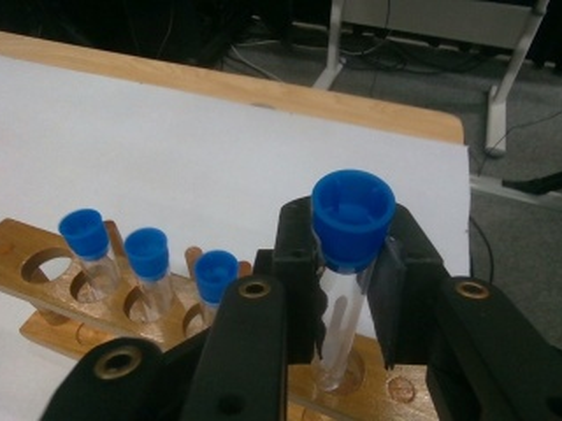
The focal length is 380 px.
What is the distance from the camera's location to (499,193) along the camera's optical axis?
48.62 inches

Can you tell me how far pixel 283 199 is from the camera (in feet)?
1.13

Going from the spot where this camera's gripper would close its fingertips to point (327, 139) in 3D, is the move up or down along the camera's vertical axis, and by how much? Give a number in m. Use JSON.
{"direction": "up", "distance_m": 0.082}

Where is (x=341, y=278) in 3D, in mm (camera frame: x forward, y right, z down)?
(86, 14, 15)

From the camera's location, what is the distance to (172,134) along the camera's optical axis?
414 millimetres

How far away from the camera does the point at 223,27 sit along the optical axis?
1906 mm

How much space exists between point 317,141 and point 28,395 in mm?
313

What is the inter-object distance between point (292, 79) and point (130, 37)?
699 mm

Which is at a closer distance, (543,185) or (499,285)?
(499,285)

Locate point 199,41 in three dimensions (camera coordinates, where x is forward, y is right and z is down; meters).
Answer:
(1.711, -0.359, -0.753)

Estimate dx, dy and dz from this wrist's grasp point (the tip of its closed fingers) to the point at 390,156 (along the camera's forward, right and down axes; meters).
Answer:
(0.273, 0.097, -0.061)

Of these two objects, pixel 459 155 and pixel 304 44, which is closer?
pixel 459 155

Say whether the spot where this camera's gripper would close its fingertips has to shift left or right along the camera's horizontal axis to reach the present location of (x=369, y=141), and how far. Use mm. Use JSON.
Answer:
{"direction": "right", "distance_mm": 80}

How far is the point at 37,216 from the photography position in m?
0.33

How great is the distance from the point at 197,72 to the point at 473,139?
124.0cm

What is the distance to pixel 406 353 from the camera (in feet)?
0.26

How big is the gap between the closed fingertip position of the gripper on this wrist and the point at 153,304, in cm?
9.8

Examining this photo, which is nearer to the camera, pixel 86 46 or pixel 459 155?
pixel 459 155

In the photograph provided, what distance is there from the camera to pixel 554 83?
173.3 centimetres

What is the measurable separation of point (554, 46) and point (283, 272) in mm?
2274

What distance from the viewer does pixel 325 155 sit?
15.25 inches

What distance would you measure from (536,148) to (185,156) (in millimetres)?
1488

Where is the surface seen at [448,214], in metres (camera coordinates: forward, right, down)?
(0.329, 0.149, 0.004)

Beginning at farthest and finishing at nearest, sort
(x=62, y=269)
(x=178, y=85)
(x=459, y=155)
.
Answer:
(x=178, y=85) > (x=459, y=155) > (x=62, y=269)

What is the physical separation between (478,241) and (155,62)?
991 mm

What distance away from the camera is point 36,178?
0.37 metres

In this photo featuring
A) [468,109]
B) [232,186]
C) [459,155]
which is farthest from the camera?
[468,109]
